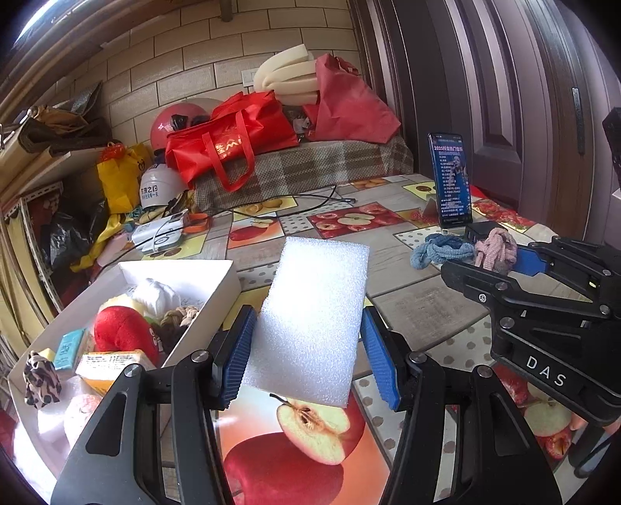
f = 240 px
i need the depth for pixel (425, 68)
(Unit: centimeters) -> 58.1 centimetres.
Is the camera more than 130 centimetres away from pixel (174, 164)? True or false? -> false
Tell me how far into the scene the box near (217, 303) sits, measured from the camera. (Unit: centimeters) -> 22.6 centimetres, roughly.
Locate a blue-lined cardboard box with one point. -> I'd need a view that shows the blue-lined cardboard box, and this one doesn't.
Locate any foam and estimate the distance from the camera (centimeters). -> (314, 319), 11.1 centimetres
